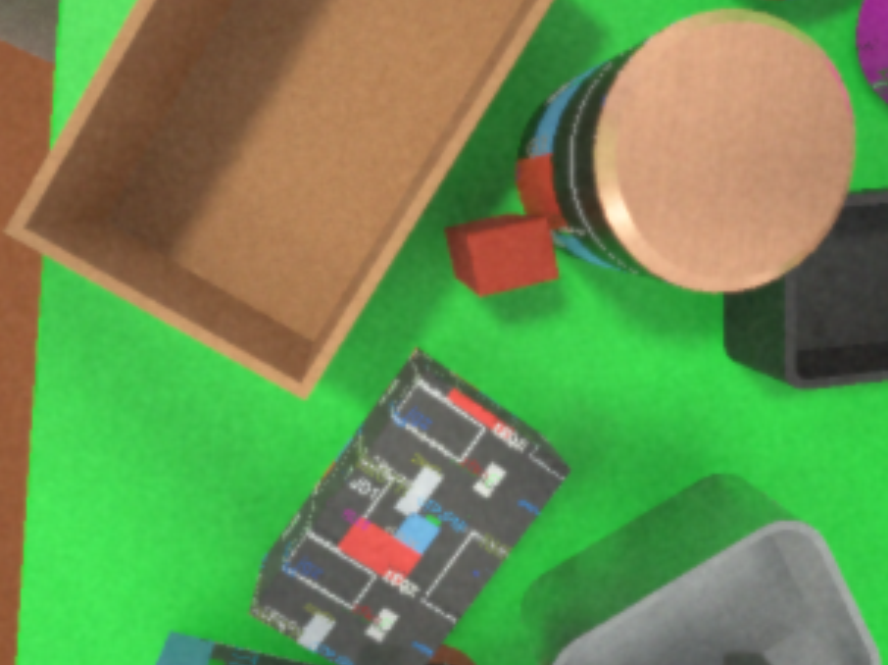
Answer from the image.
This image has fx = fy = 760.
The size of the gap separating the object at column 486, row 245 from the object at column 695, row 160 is 0.5 cm.
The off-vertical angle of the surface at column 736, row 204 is 90 deg.
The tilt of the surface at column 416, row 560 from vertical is 90 deg.
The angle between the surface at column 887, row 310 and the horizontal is 0 deg.
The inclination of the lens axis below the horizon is 78 deg.
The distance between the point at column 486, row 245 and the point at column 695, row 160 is 7.0 cm.
